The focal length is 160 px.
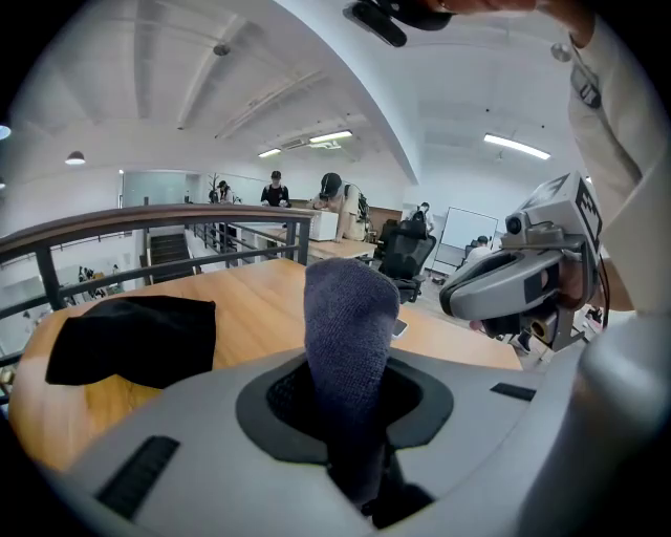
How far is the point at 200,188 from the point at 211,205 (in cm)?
495.7

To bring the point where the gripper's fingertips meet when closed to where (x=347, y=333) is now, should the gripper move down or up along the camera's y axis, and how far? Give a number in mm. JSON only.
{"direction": "up", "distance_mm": 22}

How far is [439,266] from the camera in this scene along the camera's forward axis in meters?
3.301

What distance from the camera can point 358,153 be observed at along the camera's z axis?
12.756 ft

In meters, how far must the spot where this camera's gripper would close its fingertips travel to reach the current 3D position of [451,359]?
0.336

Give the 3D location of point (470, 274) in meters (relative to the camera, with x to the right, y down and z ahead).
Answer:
(0.117, 0.006, 0.113)

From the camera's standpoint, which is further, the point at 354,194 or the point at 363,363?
the point at 354,194

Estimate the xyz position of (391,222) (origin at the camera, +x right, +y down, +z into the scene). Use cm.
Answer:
(144.2, -113.8, 388.3)

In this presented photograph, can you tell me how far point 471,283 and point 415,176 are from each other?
3.557 metres

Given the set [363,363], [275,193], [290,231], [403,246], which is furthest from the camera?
[275,193]

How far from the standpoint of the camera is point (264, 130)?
3278 millimetres

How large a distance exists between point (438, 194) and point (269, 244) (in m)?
3.554

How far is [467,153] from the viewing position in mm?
2356

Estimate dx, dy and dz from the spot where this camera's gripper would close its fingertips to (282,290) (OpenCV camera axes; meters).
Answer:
(-0.172, 0.018, 0.362)

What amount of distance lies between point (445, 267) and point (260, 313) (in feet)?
12.951

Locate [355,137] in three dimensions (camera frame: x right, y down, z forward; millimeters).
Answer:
(487, -3113, 3180)

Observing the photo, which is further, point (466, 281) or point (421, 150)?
point (421, 150)

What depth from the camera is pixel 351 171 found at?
4157 millimetres

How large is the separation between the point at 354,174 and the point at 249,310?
473.3 cm

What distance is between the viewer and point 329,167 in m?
4.451

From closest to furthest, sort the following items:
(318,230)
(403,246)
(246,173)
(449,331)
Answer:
(449,331), (318,230), (403,246), (246,173)

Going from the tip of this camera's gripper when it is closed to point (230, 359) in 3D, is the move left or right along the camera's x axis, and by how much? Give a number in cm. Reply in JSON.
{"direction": "left", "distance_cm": 18.6}

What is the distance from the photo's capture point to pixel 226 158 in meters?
3.692

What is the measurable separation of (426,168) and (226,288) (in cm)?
417.9

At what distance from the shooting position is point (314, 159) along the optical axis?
452.8cm

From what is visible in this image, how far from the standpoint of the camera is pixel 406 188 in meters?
3.350

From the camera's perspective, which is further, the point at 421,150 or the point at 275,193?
the point at 421,150
